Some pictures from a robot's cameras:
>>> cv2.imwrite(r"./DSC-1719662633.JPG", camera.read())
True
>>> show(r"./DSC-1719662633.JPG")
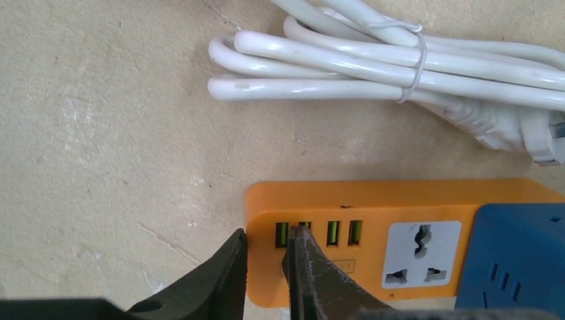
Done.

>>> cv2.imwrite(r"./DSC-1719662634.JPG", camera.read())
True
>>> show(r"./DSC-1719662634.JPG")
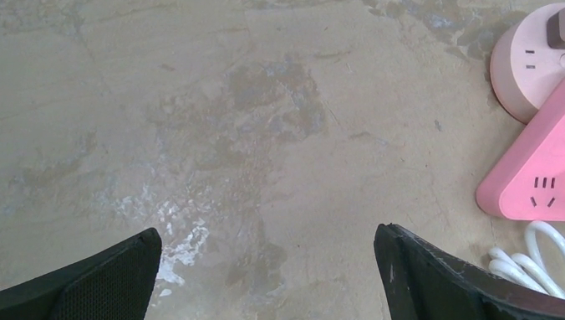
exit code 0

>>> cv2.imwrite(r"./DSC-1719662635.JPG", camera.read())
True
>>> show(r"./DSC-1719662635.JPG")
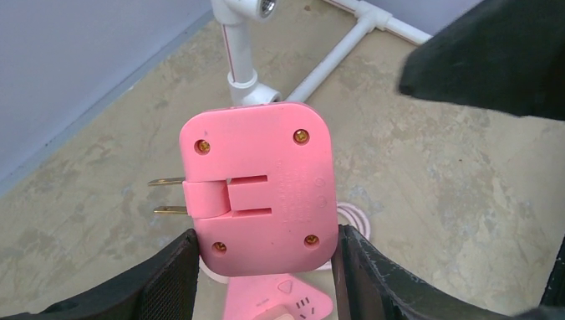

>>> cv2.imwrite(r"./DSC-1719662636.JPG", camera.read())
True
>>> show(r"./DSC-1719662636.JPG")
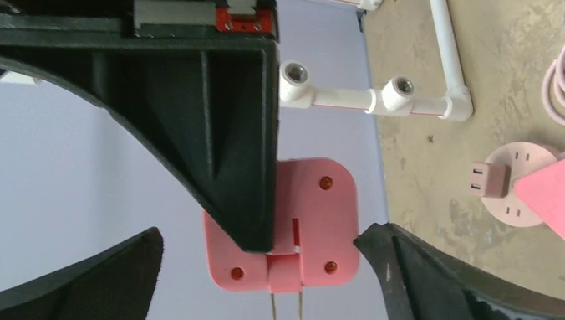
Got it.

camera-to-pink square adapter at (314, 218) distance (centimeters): 15
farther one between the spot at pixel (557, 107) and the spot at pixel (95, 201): spot at pixel (95, 201)
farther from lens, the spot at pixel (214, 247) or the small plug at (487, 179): small plug at (487, 179)
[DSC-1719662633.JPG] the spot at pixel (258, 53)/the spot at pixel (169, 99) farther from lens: spot at pixel (169, 99)
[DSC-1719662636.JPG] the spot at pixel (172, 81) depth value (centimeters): 13
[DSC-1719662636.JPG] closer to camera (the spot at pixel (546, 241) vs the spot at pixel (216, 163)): spot at pixel (216, 163)
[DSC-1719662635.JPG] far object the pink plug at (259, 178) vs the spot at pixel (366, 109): spot at pixel (366, 109)
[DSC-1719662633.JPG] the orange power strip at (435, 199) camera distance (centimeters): 16
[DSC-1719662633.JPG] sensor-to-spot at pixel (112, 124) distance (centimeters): 16
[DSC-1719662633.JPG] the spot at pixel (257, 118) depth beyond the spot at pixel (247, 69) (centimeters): 3
